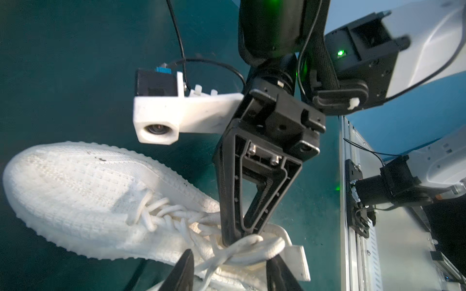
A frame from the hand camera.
Give the vector from the gripper fingertips to the shoe in cm, in the camera frame with x right, y down, z forward.

(-10.9, -2.0, 4.3)

Assuming camera axes x right, y down, z forward, what's the position vector of the laced tongue with respect to the gripper fingertips, in cm?

(1.0, 0.6, 0.7)

